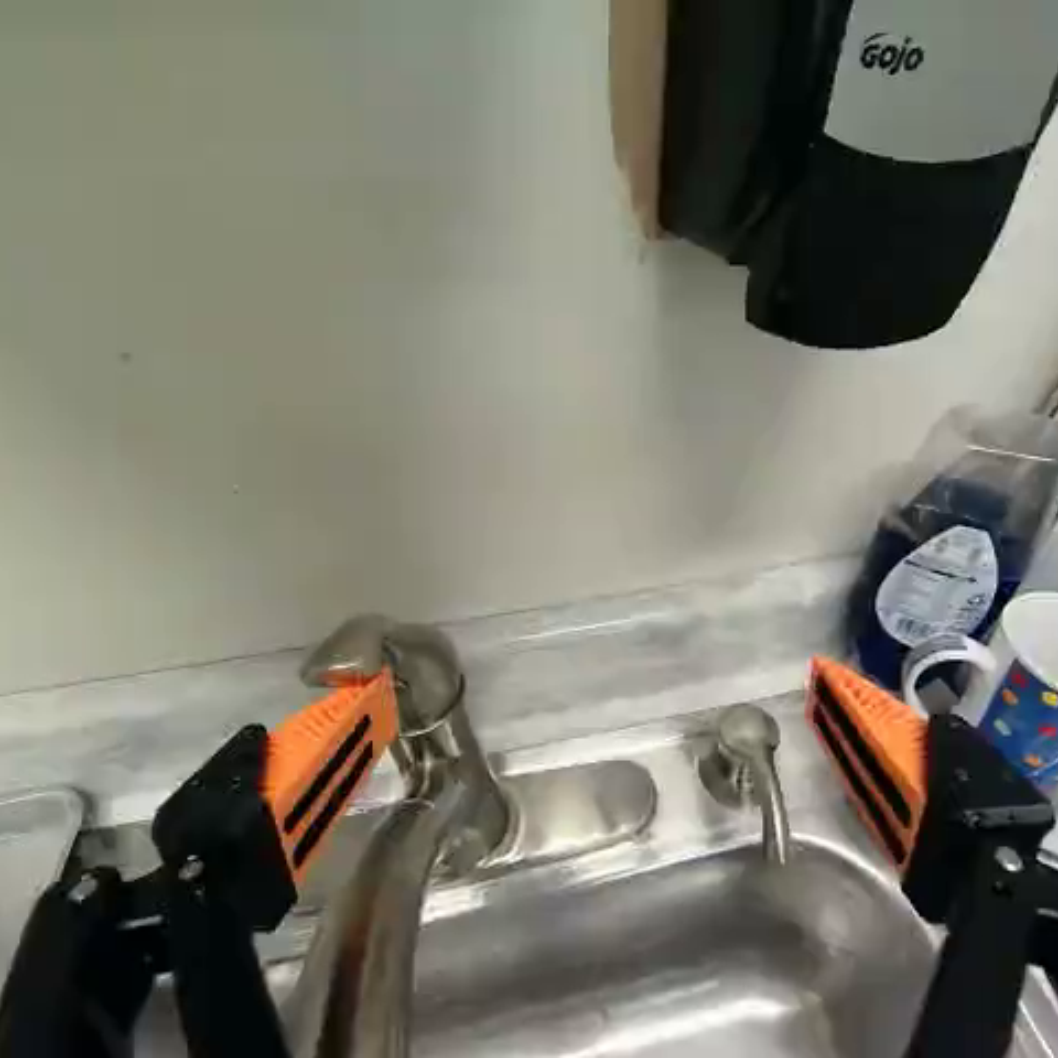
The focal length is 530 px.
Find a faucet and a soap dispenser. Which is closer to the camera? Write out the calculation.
Faucet: at (448, 772), depth ≈ 27.1 cm
Soap dispenser: at (862, 199), depth ≈ 16.8 cm
Compare the depths: 16.8 < 27.1
Answer: soap dispenser
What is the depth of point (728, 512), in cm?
37.4
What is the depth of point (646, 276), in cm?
25.9
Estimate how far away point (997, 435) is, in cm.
30.3
